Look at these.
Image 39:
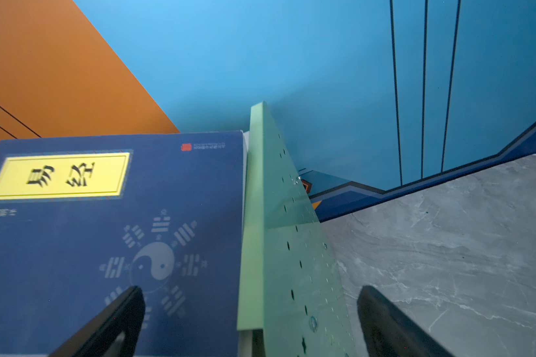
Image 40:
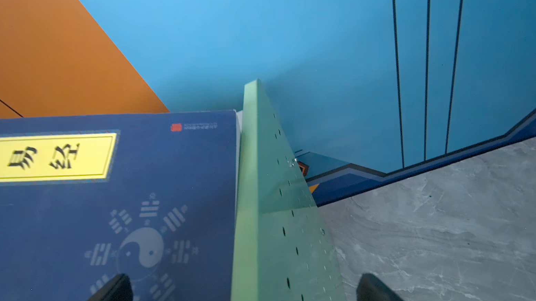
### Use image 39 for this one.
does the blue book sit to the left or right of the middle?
left

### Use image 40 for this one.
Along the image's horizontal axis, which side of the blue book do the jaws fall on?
right

